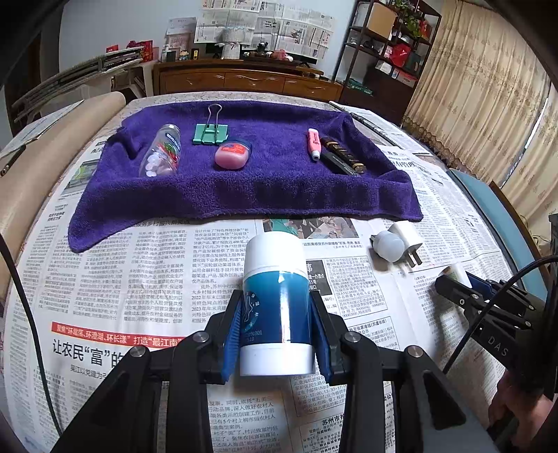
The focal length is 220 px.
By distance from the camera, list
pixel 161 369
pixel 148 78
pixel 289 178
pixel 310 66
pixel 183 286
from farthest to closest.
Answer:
1. pixel 310 66
2. pixel 148 78
3. pixel 289 178
4. pixel 183 286
5. pixel 161 369

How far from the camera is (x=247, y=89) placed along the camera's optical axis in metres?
1.59

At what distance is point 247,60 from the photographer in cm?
136.2

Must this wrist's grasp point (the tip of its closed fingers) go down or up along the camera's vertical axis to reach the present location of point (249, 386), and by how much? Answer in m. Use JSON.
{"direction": "down", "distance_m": 0.048}

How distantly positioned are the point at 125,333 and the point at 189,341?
0.242 feet

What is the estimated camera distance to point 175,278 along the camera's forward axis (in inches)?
5.26

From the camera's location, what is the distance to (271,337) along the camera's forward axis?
83mm

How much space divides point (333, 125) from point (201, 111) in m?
0.21

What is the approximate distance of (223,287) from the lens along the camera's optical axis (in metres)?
0.14

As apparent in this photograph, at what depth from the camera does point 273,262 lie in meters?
0.10

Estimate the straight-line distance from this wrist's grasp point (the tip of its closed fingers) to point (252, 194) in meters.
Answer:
0.08

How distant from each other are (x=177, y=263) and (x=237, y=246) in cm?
4.6

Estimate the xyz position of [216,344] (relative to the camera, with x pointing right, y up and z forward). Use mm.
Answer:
(-22, -38, 72)

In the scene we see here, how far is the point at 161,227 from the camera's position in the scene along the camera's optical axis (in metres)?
0.16

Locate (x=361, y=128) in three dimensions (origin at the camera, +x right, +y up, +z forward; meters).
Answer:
(0.195, 0.258, 0.407)

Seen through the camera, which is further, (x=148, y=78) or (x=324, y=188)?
(x=148, y=78)

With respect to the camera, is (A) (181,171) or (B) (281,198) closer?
(B) (281,198)

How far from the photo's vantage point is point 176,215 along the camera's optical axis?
0.16m

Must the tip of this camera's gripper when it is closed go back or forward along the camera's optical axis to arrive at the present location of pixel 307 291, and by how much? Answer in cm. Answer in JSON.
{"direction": "back", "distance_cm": 2.8}

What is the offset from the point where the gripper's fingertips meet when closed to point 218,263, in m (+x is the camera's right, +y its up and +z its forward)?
(-0.040, 0.020, 0.017)

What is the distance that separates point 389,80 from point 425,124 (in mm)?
680

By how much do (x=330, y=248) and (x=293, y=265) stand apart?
0.08 meters

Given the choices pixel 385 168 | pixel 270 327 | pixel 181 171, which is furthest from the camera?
pixel 385 168

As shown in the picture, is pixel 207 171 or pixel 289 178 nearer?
pixel 289 178

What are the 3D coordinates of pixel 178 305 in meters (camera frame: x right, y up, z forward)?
(-0.062, -0.041, 0.124)

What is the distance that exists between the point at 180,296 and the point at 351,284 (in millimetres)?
124

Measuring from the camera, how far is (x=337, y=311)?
141 mm
